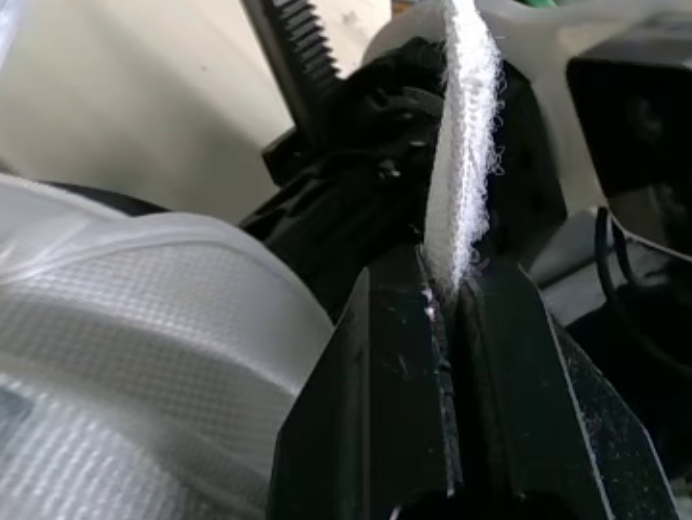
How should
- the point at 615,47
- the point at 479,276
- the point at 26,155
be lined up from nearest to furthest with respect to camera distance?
the point at 479,276 → the point at 615,47 → the point at 26,155

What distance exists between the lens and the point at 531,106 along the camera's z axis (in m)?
0.140

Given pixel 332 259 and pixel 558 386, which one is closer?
pixel 558 386

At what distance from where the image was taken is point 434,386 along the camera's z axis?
65 mm

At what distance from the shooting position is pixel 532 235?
0.149 meters

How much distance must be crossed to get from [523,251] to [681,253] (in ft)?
0.116

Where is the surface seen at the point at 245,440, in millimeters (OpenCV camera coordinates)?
(-11, 21, 89)

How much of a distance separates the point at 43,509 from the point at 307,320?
0.175 feet

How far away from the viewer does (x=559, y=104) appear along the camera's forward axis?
134mm

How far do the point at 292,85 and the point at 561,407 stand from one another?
121 mm

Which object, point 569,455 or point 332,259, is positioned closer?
point 569,455

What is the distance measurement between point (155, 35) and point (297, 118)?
120 mm

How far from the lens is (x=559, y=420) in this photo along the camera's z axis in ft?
0.208

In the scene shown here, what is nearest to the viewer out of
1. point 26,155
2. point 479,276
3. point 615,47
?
point 479,276

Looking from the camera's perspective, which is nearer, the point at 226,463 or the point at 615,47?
the point at 226,463

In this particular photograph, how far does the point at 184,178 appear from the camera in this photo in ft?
0.785

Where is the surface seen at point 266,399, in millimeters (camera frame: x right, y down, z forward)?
(-10, 17, 96)

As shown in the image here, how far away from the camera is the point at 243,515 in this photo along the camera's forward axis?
79mm

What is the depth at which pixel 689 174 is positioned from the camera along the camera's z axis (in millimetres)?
109

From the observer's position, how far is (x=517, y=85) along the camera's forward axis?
140 mm

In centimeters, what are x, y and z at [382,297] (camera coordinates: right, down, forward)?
(0.4, 0.4, 7.8)

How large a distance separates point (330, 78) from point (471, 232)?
0.295 feet
